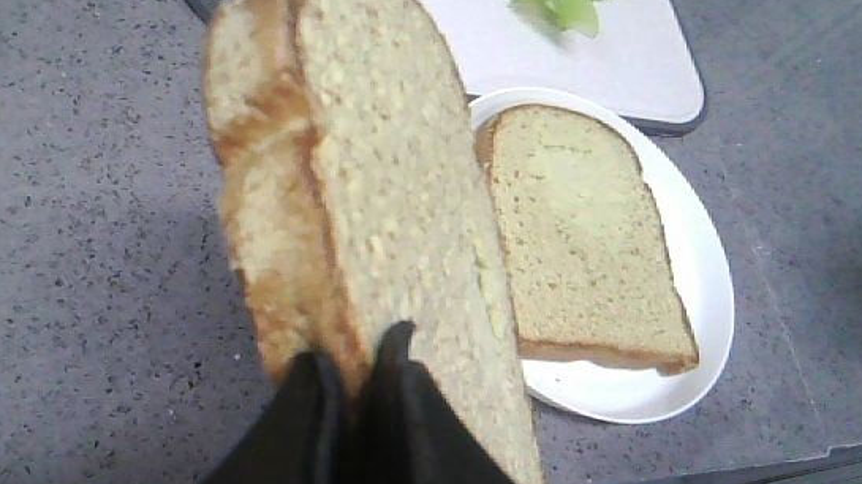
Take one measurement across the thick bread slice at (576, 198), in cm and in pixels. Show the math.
Actual size ≈ 13.8 cm
Edge pixels: (557, 108), (612, 366)
Size in pixels = √((612 - 557)² + (366 - 108)²) = 264 px
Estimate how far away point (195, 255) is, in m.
0.322
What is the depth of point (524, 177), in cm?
37.5
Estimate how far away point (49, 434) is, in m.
0.270
